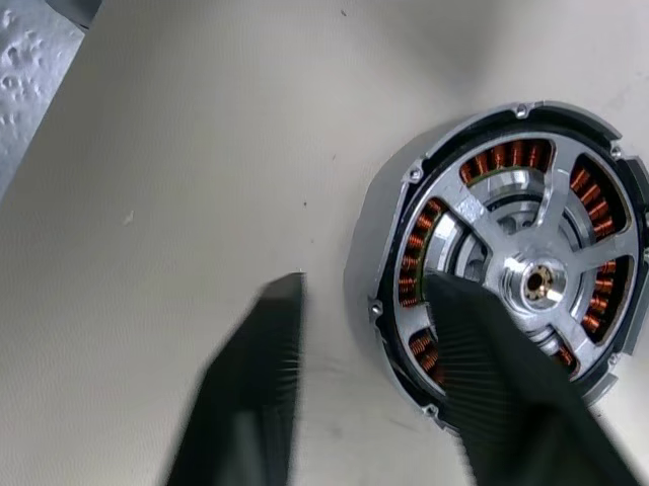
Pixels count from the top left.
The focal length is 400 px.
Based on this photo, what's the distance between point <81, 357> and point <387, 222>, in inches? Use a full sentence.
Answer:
The estimated distance from point <387, 222> to point <81, 357> is 4 inches.
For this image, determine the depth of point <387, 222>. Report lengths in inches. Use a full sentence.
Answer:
In this image, the depth of point <387, 222> is roughly 5 inches.
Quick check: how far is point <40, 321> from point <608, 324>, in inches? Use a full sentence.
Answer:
The direct distance between point <40, 321> and point <608, 324> works out to 6 inches.
